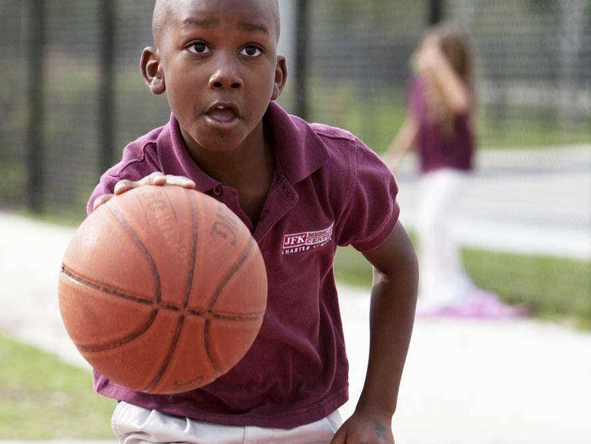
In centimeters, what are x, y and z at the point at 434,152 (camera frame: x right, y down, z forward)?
(100, -50, 1797)

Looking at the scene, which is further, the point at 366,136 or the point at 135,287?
the point at 366,136

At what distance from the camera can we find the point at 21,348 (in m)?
15.2

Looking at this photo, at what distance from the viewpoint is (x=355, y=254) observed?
21.6 metres

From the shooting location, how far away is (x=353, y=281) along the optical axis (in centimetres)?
2077

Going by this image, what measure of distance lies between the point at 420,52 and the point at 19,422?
7.18 meters

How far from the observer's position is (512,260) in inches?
821

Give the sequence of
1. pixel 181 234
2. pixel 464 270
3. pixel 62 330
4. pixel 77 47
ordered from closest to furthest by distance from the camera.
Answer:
pixel 181 234, pixel 62 330, pixel 464 270, pixel 77 47

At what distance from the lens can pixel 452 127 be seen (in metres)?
17.8

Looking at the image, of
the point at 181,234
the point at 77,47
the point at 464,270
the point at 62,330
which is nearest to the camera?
the point at 181,234

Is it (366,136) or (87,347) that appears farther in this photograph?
(366,136)

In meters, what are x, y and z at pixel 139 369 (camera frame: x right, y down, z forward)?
(-0.34, 0.32, 5.47)

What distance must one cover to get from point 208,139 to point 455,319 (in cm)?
1181

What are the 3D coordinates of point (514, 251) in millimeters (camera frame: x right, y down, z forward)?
(1761, 236, 20142)

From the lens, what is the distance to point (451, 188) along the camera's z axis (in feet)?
58.3

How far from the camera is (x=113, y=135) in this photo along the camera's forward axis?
2823 centimetres

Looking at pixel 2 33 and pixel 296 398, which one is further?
pixel 2 33

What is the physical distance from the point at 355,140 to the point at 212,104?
102 centimetres

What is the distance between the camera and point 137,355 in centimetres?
545

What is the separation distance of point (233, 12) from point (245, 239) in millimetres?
500

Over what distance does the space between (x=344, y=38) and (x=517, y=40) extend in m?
3.30

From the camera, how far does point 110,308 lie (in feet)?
17.8

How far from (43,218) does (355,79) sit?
9.87 meters
